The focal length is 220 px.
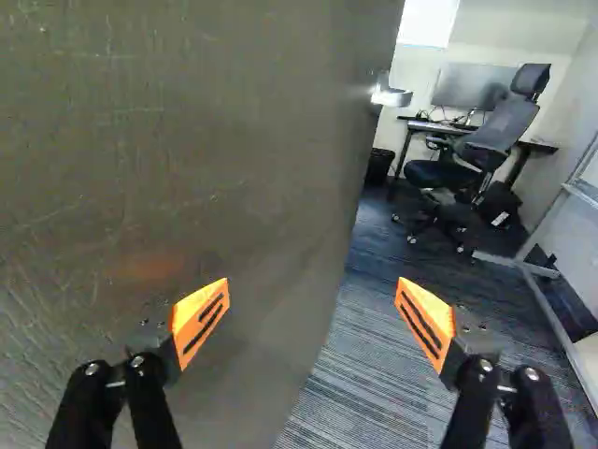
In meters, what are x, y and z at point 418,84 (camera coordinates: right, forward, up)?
(1.148, 2.301, 1.556)

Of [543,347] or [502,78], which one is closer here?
[543,347]

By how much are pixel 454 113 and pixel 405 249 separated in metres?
1.690

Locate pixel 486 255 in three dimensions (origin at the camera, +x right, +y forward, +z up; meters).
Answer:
(1.282, 1.585, -0.158)

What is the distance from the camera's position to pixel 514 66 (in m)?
1.983

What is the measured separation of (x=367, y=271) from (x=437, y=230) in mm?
945

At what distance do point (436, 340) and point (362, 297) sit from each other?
1.212 meters

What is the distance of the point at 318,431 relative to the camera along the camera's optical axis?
762 mm

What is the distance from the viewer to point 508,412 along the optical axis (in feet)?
0.334

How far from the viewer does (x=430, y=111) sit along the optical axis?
2377 mm

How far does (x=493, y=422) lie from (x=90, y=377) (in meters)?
1.252

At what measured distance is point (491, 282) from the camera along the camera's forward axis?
145.2 cm

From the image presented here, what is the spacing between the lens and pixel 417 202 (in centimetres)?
244.2

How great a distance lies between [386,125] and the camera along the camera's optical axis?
102.68 inches

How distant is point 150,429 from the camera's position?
7.7 centimetres

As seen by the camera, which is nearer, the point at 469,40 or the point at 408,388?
the point at 408,388
